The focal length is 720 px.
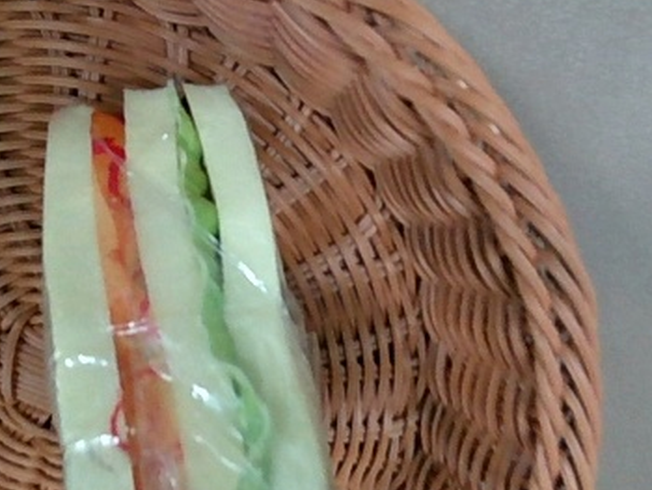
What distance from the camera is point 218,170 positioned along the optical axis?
0.521 feet

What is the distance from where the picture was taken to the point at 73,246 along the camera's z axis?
0.491 ft

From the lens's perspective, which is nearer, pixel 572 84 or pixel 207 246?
pixel 207 246

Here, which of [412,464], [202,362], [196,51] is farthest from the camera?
[412,464]

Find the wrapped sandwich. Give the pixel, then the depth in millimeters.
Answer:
[177, 412], 130 millimeters

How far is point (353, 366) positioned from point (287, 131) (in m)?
0.070

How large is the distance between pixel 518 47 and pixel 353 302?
82mm

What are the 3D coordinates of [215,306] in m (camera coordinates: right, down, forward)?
(-0.022, 0.012, 0.143)

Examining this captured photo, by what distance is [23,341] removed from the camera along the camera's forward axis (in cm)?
21.5

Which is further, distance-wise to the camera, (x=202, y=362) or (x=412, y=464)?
(x=412, y=464)

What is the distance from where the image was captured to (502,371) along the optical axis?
0.179 m

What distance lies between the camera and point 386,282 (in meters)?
0.200

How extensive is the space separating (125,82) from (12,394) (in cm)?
10.5

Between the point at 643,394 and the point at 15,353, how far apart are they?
0.637ft

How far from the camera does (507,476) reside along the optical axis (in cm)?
18.4

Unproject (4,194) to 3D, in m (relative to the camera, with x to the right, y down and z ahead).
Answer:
(-0.091, -0.014, 0.201)

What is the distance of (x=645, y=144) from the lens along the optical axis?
0.657ft

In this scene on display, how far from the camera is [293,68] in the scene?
175mm
